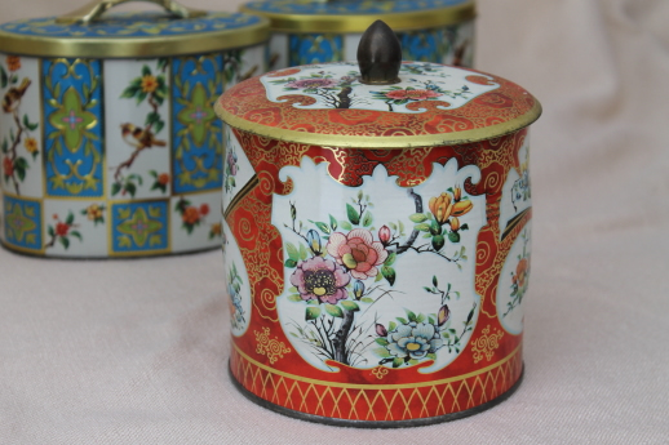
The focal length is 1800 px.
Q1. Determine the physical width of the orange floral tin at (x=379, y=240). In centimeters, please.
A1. 10.7 cm

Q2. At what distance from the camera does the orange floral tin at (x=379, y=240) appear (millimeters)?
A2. 616 mm

